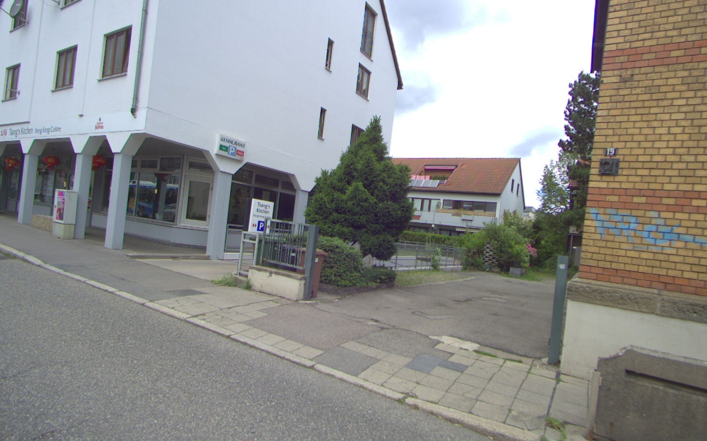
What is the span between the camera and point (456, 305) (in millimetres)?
8680

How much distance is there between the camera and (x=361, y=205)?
9.52m

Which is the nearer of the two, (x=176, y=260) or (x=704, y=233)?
(x=704, y=233)

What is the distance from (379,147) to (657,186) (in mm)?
6932

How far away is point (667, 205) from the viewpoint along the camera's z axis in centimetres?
428

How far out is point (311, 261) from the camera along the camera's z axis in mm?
7007

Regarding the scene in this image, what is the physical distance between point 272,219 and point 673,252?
7131 mm

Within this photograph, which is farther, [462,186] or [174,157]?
[462,186]

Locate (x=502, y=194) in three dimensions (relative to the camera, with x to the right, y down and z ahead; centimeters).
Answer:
(1351, -229, 3466)

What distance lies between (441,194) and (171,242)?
28582mm

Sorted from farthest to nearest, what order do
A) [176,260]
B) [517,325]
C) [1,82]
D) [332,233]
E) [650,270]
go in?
[1,82], [176,260], [332,233], [517,325], [650,270]

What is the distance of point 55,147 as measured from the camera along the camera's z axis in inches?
630

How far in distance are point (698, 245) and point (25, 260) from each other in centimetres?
1158

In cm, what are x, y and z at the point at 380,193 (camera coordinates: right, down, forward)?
(68, -67, 977)

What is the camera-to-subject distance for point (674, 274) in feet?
13.8

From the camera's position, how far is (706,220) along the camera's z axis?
13.4 feet

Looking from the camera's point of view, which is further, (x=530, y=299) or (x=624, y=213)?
(x=530, y=299)

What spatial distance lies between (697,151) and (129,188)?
12265 millimetres

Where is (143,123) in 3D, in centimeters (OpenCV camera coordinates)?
(-543, -242, 1016)

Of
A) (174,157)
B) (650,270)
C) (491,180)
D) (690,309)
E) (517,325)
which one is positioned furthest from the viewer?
(491,180)

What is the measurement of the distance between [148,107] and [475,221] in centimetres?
2905

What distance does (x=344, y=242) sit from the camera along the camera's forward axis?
28.8 ft

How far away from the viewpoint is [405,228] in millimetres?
10602
